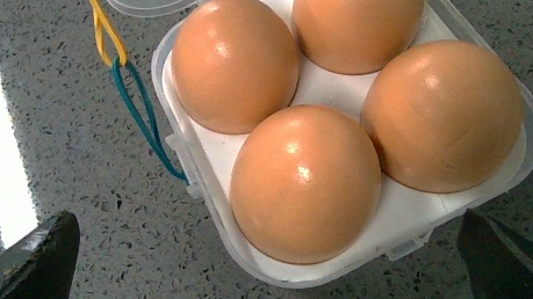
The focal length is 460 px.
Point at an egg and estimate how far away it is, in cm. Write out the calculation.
Pixel: (305, 182)
Endpoints: (306, 106), (306, 263)
Apparent size = 263 − 106 = 157 px
Actual size ≈ 4.4 cm
Depth = focal length × actual size ÷ apparent size = 460 × 4.4 ÷ 157 = 12.9 cm
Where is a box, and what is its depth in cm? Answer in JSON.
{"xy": [411, 220], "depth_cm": 13.4}
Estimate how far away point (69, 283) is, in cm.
9.7
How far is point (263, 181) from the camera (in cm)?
12.3
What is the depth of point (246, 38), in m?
0.136
